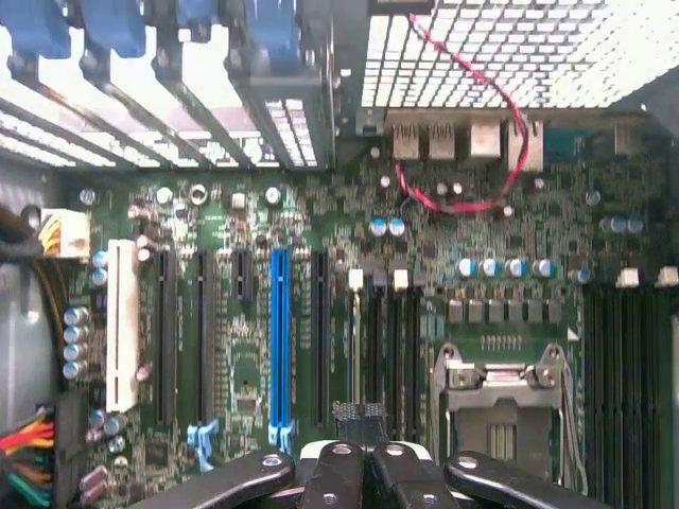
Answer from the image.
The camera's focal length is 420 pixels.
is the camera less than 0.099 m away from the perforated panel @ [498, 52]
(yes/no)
No
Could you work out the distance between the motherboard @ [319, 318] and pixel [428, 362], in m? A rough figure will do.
0.06 m
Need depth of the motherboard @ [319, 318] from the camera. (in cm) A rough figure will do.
22 cm
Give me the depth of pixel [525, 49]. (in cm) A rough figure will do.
14 cm
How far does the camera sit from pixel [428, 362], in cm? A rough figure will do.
22 cm
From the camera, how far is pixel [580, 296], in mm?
223 mm
